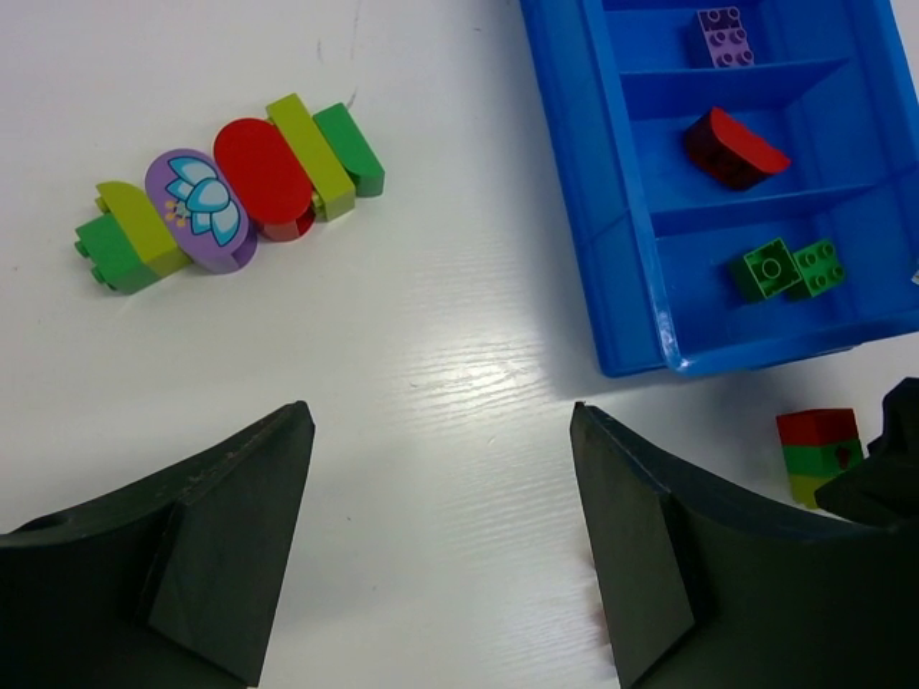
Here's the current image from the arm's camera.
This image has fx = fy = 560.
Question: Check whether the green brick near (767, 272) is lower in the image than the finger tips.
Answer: No.

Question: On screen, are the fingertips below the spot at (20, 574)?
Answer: No.

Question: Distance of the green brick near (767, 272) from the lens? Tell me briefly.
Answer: Close to 37.3 cm.

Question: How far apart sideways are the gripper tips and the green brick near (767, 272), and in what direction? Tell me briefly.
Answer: Around 21.0 cm to the right.

